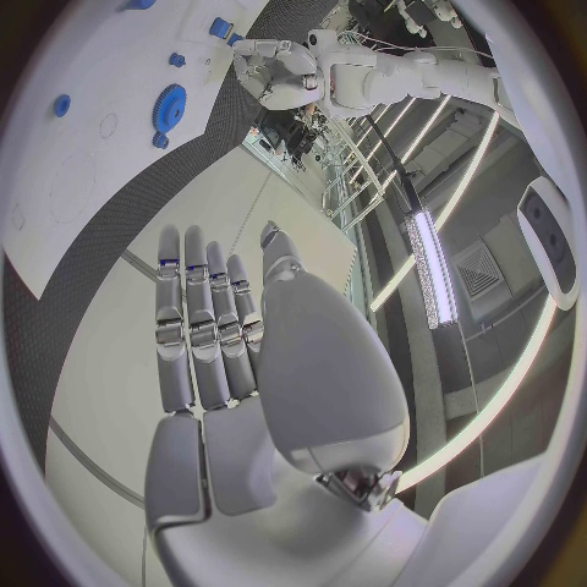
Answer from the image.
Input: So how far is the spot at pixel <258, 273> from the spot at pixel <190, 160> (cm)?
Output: 87.9 cm
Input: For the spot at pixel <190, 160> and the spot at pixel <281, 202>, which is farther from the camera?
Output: the spot at pixel <281, 202>
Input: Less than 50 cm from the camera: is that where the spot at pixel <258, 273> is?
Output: no
